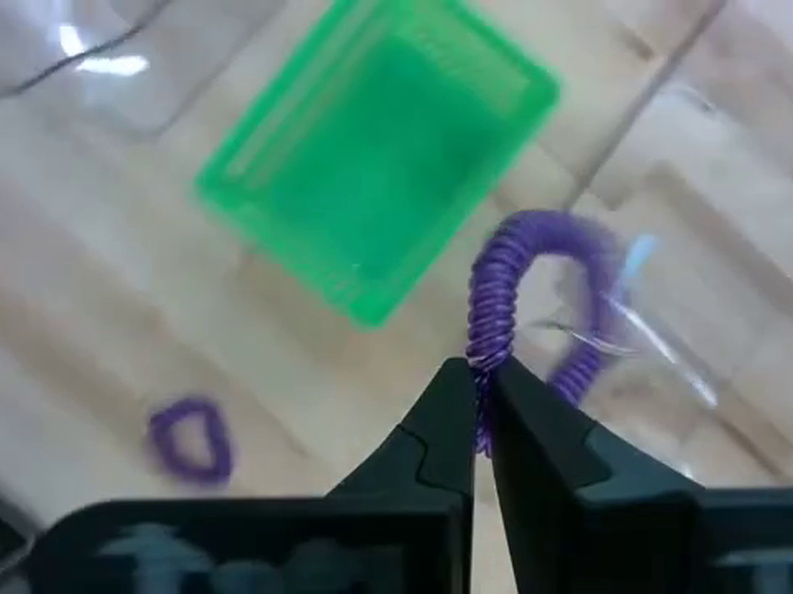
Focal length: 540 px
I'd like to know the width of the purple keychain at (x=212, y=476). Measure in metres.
0.041 m
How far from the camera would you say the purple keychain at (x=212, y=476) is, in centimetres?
31.2 cm
